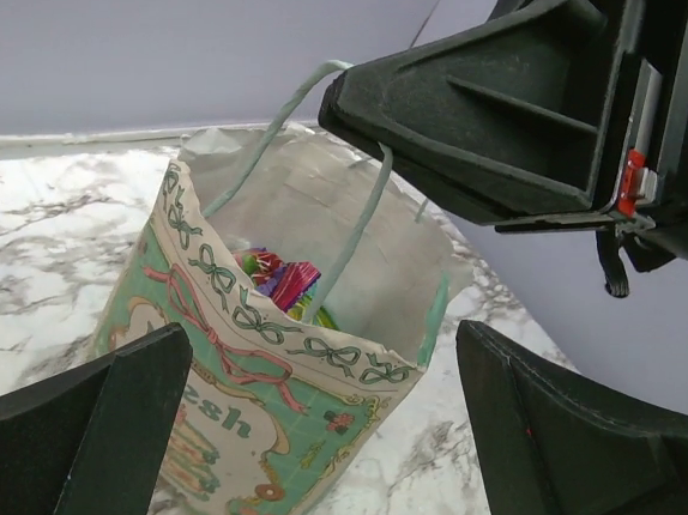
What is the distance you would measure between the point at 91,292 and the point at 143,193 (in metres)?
0.15

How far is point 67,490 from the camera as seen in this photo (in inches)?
3.17

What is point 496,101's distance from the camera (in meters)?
0.14

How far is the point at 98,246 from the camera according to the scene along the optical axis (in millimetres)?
488

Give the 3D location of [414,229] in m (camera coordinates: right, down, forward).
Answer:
(0.053, -0.021, 0.354)

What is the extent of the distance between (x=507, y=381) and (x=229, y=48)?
62.8 cm

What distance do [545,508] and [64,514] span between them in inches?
3.42

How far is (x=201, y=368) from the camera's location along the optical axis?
0.798 feet

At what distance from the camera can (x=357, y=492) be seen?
45.0cm

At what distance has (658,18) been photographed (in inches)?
6.14

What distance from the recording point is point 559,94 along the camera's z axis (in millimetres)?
156

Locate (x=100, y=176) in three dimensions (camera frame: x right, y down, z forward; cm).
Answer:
(-28.3, -9.4, 54.4)

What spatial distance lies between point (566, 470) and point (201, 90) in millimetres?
672

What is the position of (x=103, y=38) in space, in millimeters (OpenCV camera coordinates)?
(-259, -236, 510)

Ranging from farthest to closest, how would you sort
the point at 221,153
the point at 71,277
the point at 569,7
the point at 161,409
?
the point at 71,277
the point at 221,153
the point at 569,7
the point at 161,409

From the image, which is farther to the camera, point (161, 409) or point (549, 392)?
point (161, 409)

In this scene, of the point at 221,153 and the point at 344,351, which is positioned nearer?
the point at 344,351

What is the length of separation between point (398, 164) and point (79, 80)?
20.67 inches

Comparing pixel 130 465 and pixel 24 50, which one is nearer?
pixel 130 465

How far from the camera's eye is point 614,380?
743 millimetres

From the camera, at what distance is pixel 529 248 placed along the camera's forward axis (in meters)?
0.78

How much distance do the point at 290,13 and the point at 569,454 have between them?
0.68 meters

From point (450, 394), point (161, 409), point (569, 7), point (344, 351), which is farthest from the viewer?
point (450, 394)
